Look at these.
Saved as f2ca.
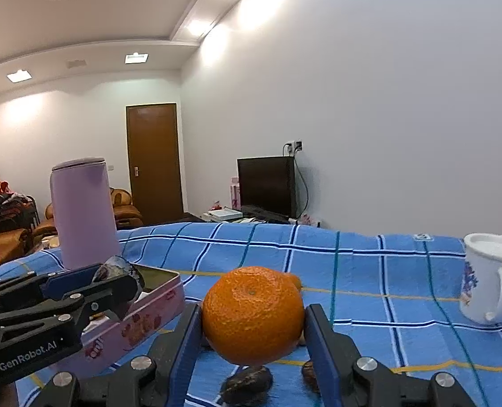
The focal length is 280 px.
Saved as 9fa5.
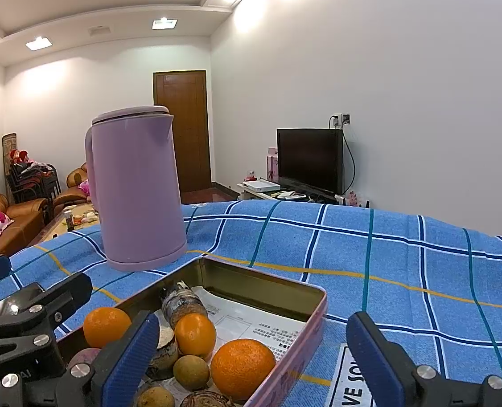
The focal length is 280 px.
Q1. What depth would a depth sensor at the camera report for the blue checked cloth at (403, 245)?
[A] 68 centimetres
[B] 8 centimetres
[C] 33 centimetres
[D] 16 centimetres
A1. [C]

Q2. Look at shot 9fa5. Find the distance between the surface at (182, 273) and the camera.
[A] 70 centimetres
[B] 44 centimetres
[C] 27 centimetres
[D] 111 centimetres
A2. [C]

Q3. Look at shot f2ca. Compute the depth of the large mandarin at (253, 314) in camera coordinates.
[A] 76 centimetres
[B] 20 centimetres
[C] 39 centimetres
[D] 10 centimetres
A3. [D]

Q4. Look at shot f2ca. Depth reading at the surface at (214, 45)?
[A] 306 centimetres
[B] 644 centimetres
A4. [A]

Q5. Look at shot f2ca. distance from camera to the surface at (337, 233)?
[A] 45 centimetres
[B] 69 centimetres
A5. [A]

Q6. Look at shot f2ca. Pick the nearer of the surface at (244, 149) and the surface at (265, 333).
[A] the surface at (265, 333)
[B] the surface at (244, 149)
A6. [A]

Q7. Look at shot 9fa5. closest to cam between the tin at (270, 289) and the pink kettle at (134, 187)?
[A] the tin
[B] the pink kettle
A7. [A]

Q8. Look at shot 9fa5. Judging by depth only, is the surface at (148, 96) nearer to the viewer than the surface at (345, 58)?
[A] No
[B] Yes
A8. [A]

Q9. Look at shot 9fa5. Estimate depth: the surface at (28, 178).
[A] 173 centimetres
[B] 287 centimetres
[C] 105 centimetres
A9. [B]

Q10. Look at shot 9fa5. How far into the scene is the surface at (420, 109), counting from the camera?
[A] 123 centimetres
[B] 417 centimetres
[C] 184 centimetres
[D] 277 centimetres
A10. [A]

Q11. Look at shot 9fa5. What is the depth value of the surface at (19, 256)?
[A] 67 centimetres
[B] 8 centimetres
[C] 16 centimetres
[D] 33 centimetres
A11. [D]

